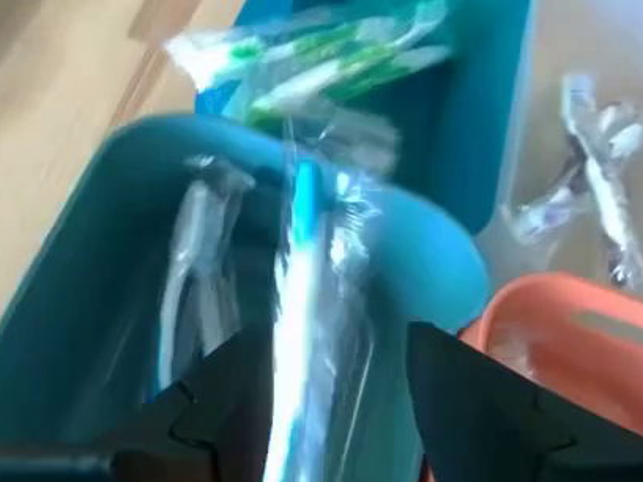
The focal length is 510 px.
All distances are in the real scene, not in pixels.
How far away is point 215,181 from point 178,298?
0.150ft

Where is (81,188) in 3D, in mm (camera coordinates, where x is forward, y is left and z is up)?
(154, 74, 16)

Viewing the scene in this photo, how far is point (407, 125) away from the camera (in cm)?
29.8

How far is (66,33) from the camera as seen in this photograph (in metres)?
0.265

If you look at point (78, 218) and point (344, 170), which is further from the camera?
point (344, 170)

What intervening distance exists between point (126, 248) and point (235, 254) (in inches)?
2.12

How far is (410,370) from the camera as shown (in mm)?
103

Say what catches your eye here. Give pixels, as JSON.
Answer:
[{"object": "blue toothbrush", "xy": [301, 312]}]

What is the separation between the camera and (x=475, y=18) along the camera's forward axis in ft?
1.013

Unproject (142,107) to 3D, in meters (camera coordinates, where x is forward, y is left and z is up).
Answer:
(0.261, 0.092, 0.068)

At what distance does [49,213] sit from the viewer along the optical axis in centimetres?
22.8

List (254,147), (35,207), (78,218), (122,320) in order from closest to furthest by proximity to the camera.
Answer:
1. (78,218)
2. (254,147)
3. (122,320)
4. (35,207)

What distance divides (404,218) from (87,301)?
12.0 centimetres

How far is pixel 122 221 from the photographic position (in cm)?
18.5

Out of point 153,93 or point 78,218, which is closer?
point 78,218

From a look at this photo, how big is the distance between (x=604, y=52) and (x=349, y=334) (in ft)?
0.798

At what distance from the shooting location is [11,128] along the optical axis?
0.238 meters

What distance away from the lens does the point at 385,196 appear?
0.189m
